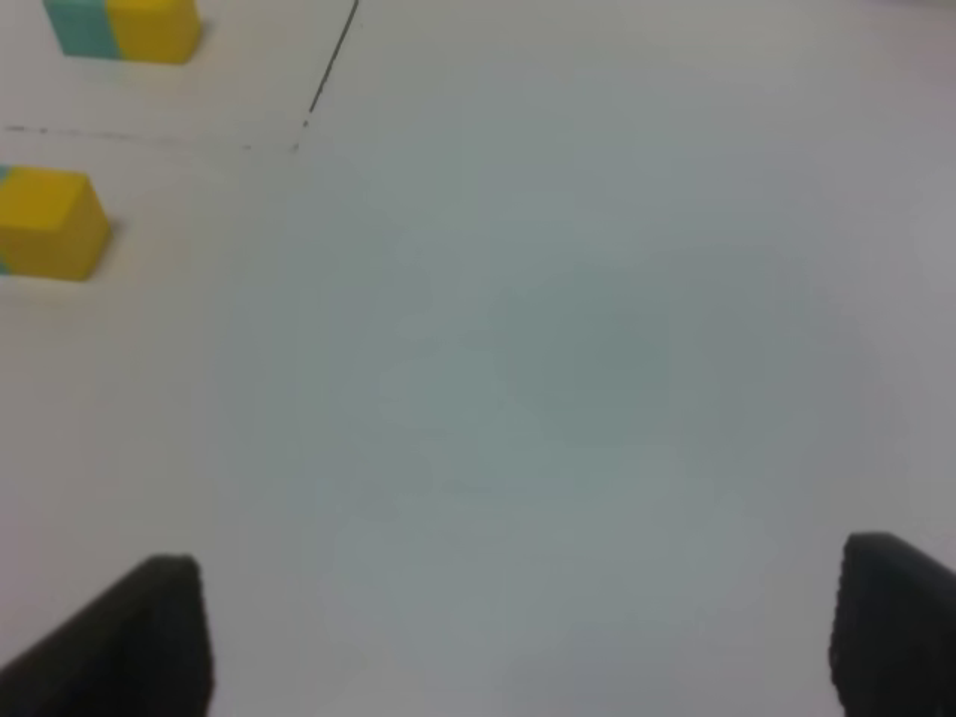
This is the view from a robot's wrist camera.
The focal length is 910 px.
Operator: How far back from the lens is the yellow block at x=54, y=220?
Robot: About 0.431 metres from the camera.
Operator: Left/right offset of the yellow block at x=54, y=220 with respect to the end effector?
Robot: Something like 0.192 metres left.
